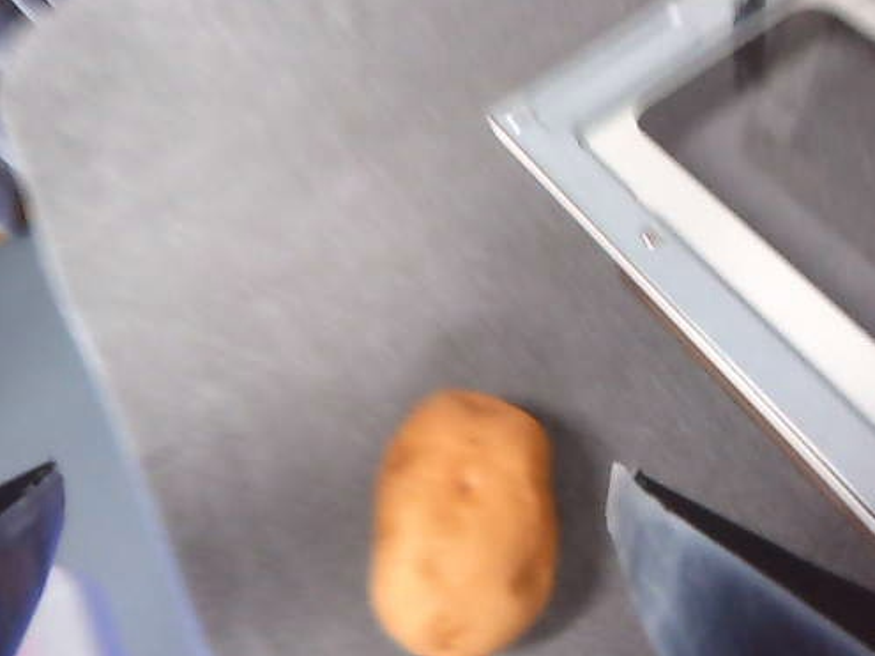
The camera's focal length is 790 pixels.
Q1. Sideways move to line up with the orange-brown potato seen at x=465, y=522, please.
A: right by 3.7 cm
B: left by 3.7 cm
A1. A

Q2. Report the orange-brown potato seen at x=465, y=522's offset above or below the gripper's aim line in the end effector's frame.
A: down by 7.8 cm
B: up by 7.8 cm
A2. A

